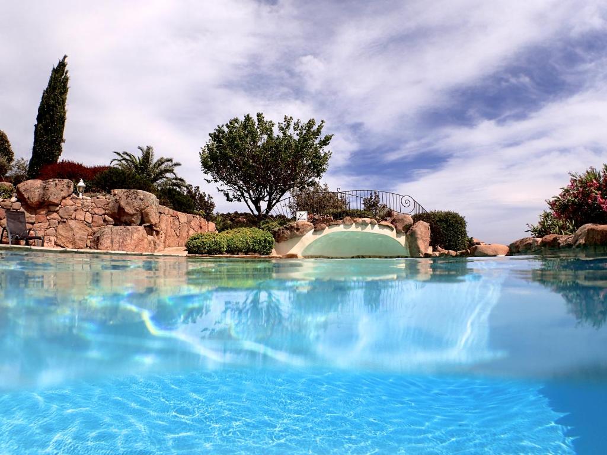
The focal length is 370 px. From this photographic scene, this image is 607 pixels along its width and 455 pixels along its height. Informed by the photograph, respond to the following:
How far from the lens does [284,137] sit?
2519cm

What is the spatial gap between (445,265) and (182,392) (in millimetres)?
7896

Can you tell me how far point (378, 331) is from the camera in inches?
187

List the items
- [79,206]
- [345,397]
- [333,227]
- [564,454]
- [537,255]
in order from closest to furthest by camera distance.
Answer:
[564,454], [345,397], [537,255], [79,206], [333,227]

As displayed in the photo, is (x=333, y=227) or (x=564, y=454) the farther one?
(x=333, y=227)

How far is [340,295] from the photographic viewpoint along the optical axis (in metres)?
6.08

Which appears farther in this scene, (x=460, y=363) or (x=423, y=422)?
(x=460, y=363)

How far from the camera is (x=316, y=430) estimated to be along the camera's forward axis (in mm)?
2820

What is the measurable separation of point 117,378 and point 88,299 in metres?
2.35

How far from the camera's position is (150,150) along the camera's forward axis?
27.8 meters

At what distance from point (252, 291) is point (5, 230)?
36.5ft

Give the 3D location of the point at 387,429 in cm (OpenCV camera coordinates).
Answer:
(66, 159, 289)

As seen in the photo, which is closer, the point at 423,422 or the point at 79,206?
the point at 423,422

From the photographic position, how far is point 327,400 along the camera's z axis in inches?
133

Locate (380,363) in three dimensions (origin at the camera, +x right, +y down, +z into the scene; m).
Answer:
(0.86, 1.52, 4.09)

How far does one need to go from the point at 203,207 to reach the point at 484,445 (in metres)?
24.1

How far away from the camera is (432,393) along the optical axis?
11.9 ft

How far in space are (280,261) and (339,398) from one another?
859 cm

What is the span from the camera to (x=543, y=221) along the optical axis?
14148 mm

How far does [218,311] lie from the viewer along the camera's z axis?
18.0 feet

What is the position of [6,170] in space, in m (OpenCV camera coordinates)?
(-21.73, -4.18, 26.81)

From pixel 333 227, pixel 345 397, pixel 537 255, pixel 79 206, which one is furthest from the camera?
pixel 333 227

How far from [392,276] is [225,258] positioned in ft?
23.3
